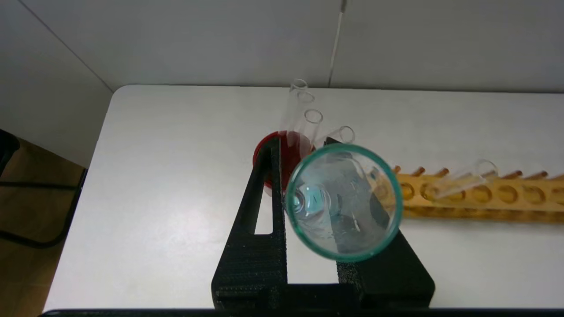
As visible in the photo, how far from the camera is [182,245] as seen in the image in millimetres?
412

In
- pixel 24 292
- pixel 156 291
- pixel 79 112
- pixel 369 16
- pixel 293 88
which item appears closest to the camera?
pixel 369 16

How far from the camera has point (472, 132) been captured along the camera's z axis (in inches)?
17.65

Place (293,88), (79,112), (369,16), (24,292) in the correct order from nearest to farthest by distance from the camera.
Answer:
(369,16), (293,88), (79,112), (24,292)

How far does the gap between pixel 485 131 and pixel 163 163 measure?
519 millimetres

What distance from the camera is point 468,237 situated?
393 millimetres

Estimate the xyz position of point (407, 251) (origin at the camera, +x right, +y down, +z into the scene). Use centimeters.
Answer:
(3.5, 2.6, 7.6)

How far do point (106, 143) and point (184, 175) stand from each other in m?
0.16

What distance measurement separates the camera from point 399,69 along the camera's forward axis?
1.454 feet

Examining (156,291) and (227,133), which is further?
(227,133)

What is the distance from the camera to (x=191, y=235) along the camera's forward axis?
0.42 metres

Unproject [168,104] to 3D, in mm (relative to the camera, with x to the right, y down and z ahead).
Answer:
(-197, -92, 503)

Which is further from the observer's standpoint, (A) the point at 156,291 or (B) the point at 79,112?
(B) the point at 79,112

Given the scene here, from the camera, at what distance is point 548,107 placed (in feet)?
1.50

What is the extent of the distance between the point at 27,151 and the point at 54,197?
339 millimetres

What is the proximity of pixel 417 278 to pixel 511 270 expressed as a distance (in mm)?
430

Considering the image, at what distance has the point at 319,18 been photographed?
363mm

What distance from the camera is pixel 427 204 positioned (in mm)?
327

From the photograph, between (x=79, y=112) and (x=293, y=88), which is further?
(x=79, y=112)

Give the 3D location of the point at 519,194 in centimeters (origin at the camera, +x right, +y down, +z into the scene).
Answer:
(27.8, 4.4, 32.5)

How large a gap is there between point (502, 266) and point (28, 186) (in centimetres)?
182.9

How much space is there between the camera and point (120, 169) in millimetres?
462

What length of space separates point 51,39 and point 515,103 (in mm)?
739
